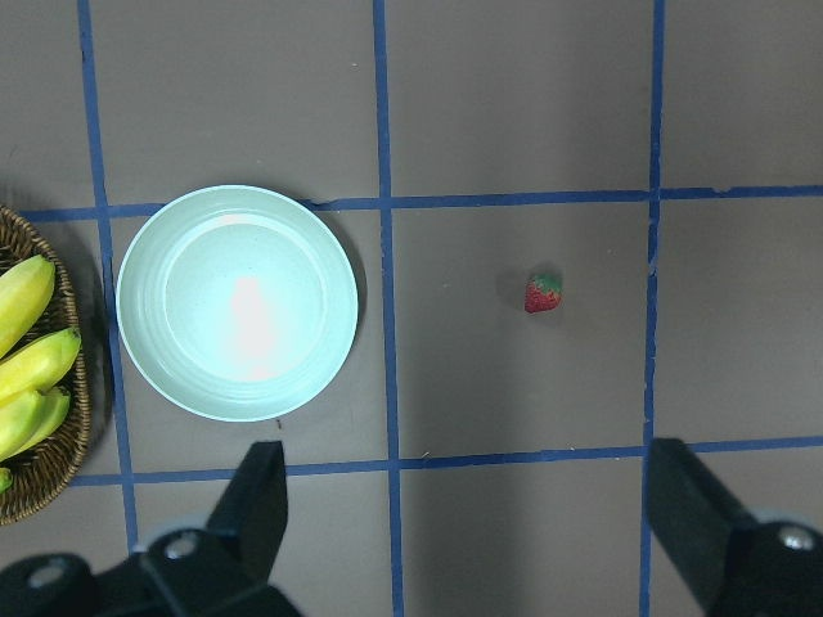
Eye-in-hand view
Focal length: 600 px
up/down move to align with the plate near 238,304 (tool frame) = down 3.3 cm
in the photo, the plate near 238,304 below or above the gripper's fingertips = above
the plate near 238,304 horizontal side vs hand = left
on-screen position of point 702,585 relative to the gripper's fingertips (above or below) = below
